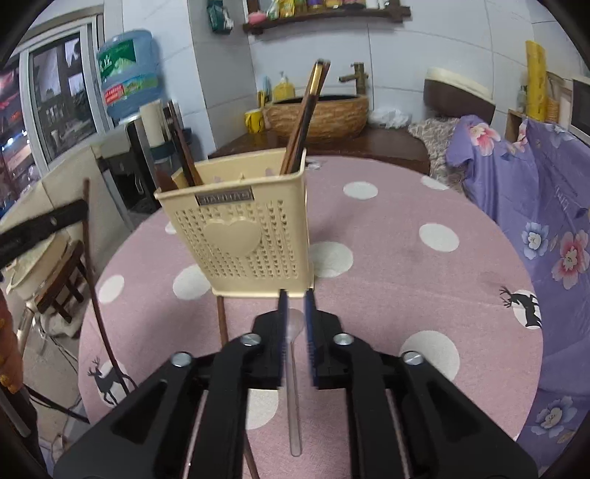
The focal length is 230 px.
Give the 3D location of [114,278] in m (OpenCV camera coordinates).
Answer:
(-0.342, 0.077, 0.323)

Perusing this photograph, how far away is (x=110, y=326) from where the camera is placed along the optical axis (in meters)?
0.240

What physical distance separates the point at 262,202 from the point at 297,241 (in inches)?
1.99

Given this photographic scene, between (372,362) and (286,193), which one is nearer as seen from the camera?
(372,362)

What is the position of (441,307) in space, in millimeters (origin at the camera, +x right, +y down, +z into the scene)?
(171, 81, 217)

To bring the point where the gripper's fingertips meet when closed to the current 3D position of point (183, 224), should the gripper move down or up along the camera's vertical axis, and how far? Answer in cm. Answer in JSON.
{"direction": "up", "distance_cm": 4.9}

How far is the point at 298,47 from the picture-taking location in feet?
2.558

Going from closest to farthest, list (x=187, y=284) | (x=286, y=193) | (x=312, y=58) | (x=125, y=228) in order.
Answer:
(x=286, y=193) < (x=187, y=284) < (x=312, y=58) < (x=125, y=228)

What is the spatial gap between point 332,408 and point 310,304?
0.133m

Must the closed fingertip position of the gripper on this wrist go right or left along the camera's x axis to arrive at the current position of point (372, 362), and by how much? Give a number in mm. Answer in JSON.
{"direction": "right", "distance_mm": 24}

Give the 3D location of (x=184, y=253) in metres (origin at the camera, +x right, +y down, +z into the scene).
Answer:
(-0.190, 0.026, 0.354)

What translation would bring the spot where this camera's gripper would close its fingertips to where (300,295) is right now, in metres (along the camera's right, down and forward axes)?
(0.004, 0.031, 0.130)

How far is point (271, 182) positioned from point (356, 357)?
0.135m

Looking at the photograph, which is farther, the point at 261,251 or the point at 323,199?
the point at 323,199

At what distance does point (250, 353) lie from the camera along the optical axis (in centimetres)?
7.2

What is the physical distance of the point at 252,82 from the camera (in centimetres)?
94.1

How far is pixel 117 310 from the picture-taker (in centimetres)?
26.5

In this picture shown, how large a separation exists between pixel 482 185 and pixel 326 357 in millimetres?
632

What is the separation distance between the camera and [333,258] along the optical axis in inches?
12.03

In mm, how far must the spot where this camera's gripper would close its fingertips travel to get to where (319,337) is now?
47

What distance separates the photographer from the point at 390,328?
0.698ft

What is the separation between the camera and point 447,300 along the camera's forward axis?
0.221 metres

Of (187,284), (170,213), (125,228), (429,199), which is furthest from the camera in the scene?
(125,228)

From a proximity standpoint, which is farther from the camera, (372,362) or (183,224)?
(183,224)

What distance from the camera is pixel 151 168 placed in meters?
0.722

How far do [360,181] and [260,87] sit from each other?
88.7 centimetres

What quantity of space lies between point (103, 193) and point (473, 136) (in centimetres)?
144.1
